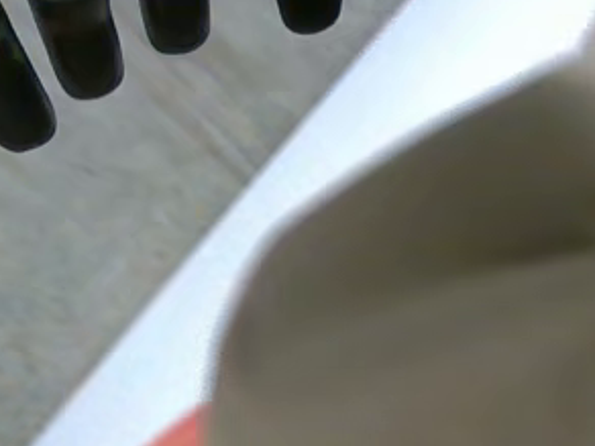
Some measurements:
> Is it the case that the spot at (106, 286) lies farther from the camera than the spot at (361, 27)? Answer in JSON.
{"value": false}
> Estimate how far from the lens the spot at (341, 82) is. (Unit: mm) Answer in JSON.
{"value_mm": 602}
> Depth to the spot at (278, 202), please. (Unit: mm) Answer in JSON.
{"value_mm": 539}
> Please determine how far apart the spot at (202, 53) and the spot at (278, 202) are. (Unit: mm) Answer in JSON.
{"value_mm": 116}
